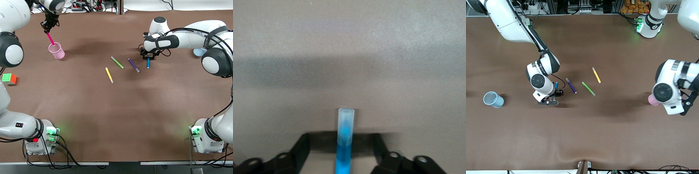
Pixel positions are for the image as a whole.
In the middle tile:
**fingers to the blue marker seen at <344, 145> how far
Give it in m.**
Approximately 0.026 metres.

